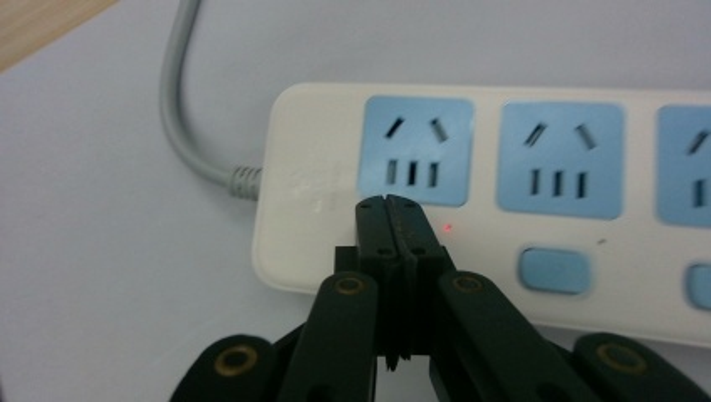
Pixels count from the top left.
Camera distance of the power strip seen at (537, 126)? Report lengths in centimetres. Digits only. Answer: 10.8
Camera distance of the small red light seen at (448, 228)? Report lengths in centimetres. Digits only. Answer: 10.9
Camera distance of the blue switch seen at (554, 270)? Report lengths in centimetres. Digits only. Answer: 10.1
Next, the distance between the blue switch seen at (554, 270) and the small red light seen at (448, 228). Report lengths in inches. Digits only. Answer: 1.2
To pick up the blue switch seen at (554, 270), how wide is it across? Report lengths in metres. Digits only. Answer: 0.012
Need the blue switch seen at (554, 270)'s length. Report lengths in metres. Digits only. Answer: 0.019
